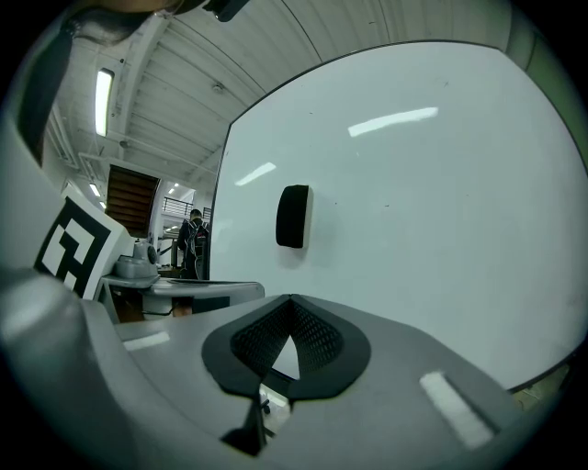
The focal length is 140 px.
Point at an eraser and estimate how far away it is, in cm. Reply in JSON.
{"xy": [292, 216], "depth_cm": 23.1}
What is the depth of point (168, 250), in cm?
263.9
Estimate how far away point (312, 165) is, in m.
0.25
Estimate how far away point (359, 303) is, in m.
0.18
